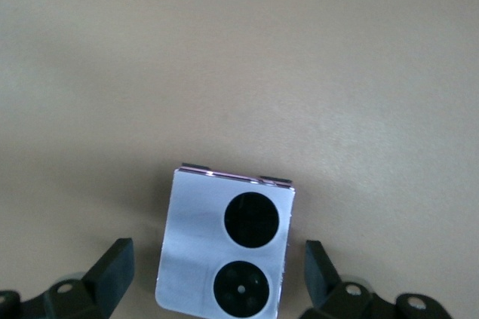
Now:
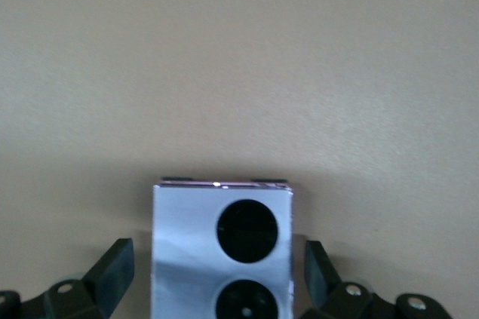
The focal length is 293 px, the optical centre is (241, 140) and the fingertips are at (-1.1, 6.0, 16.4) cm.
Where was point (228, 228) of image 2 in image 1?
[234, 219]
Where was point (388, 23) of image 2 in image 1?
[400, 57]
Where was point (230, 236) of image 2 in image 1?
[235, 225]
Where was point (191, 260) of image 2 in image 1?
[199, 239]
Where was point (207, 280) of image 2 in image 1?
[211, 258]
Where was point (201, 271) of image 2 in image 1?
[207, 249]
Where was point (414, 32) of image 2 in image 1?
[421, 68]
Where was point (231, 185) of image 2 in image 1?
[242, 178]
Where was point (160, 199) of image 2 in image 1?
[178, 181]
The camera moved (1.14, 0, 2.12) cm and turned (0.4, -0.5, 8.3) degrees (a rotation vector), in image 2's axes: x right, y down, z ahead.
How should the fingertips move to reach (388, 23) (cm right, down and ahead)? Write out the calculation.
Match in image 1: (400, 57)
Lens distortion: small
Corrected for the turn = (400, 57) rotated by (-0.4, 0.5, -8.3) degrees = (389, 37)
Disparity in y = 37 - 23 = 14 px
Pixels from centre = 37 - 140 = -103 px
Depth = (focal length * move down - pixels from centre * move ahead) / disparity = (293 * 0 - (-103) * 2.12) / 14 = (0 - (-218.36)) / 14 = 218.36 / 14 = 15.6 cm
Right of the camera ~ 8.0 cm
Down from the camera ~ -6.3 cm
From the fingertips = (right, down, depth) - fingertips = (8.0, -6.3, 15.6) - (-1.1, 6.0, 16.4) = (9.1, -12.3, -0.8) cm
Would closing now pinch that exact spot? no
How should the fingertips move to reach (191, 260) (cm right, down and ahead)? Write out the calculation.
Match in image 1: (199, 239)
Lens distortion: small
Corrected for the turn = (199, 239) rotated by (-0.4, 0.5, -8.3) degrees = (216, 246)
Disparity in x = 216 - 191 = 25 px
Pixels from centre = 216 - 241 = -25 px
Depth = (focal length * move right - pixels from centre * move ahead) / disparity = (293 * 1.14 - (-25) * 2.12) / 25 = (334.02 - (-53)) / 25 = 387.02 / 25 = 15.5 cm
Right of the camera = (x - centre x) * depth / focal length = (191 - 241) * 15.5 / 293 = -2.6 cm
Down from the camera = (y - centre y) * depth / focal length = (260 - 140) * 15.5 / 293 = 6.3 cm
From the fingertips = (right, down, depth) - fingertips = (-2.6, 6.3, 15.5) - (-1.1, 6.0, 16.4) = (-1.5, 0.3, -0.9) cm
Would closing now pinch that exact spot? yes
